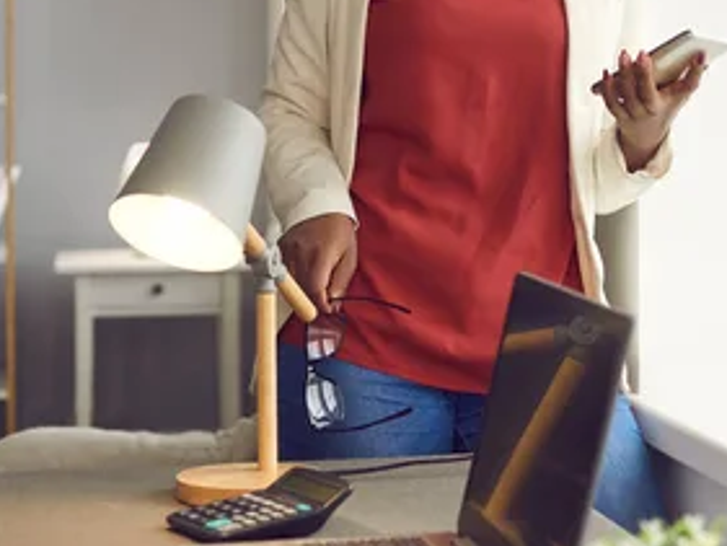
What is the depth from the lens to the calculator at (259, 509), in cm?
160.6
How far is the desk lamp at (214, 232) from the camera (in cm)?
158.7
